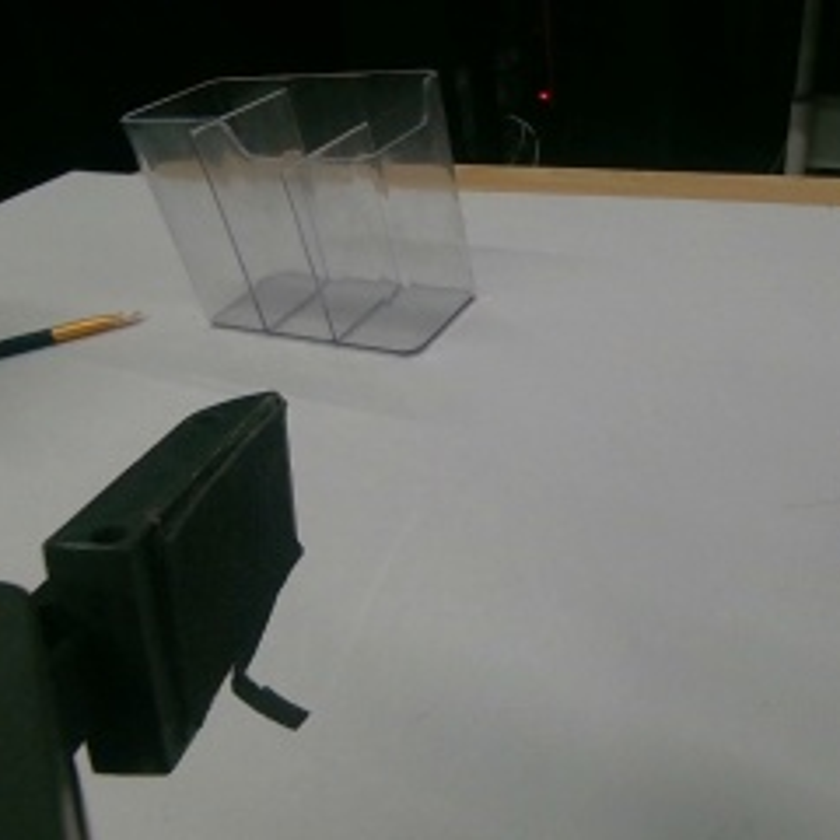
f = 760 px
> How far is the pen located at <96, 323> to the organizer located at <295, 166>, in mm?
169
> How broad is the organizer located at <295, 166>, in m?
0.131
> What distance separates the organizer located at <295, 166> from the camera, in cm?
28.4
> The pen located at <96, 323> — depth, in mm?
383
